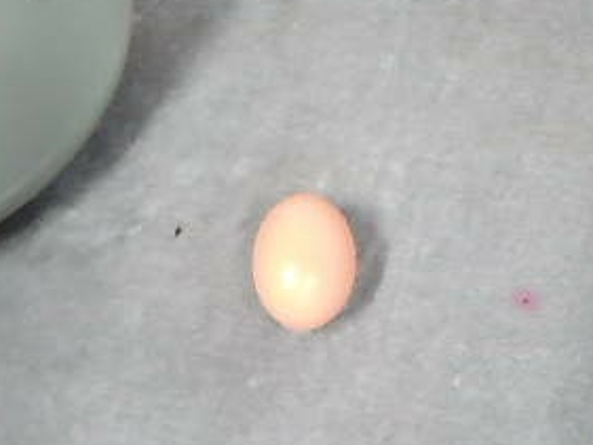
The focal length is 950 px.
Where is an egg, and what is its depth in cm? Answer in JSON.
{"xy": [302, 245], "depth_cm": 37.5}
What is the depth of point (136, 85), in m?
0.47
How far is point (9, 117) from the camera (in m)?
0.39
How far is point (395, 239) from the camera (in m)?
0.41
